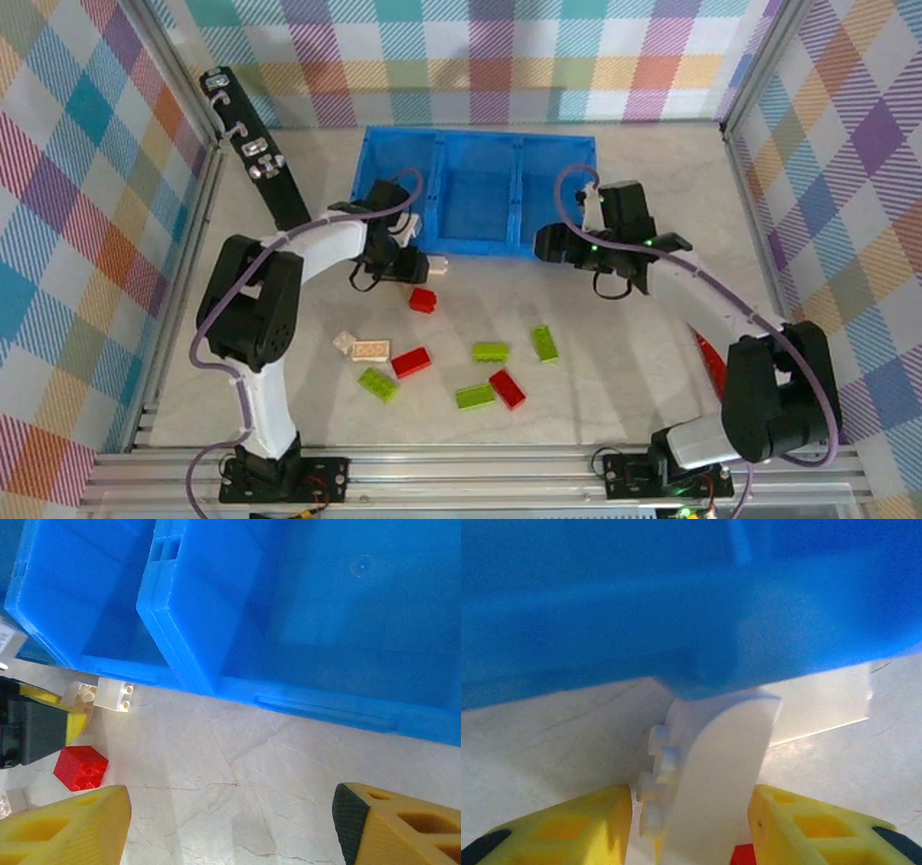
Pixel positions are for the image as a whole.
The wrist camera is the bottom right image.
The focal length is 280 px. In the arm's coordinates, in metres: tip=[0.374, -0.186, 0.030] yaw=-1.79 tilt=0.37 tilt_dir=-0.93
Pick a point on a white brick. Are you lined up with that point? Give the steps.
White brick: pixel (717, 756)
Spot straight below the gripper: (689, 800)
Gap right in the picture ≈ 0.002 m
Gap up in the picture ≈ 0.023 m
Picture right, in the arm's axes = (cos(yaw), sin(yaw)) = (cos(-1.79), sin(-1.79)) = (-0.217, -0.976)
Picture up, in the arm's axes = (-sin(yaw), cos(yaw)) = (0.976, -0.217)
Move = gap right * picture right + gap up * picture up = 0.002 * (-0.217, -0.976) + 0.023 * (0.976, -0.217) = (0.022, -0.007) m
Target = tip + move = (0.374, -0.186) + (0.022, -0.007) = (0.396, -0.193) m
Length of the move = sqrt(0.022^2 + (-0.007)^2) = 0.023 m
Lined up (within 0.02 m)? 0.023 >= 0.02, so no
